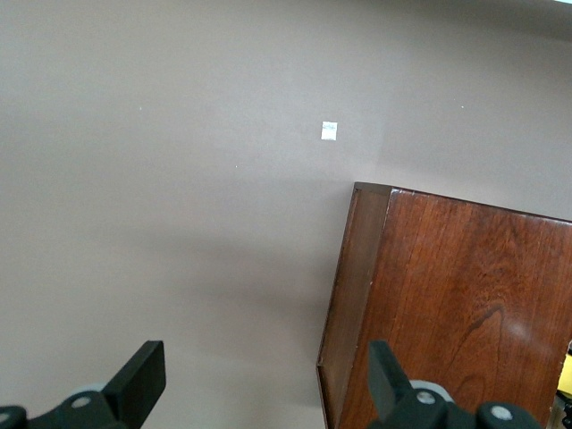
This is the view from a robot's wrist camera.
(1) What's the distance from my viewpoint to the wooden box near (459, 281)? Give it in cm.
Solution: 40 centimetres
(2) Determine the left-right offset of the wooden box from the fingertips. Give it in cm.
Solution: 21 centimetres to the right
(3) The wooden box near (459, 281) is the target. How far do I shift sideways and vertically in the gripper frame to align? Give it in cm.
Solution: 21 centimetres to the right; 3 centimetres down
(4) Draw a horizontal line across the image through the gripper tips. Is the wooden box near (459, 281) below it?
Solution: no
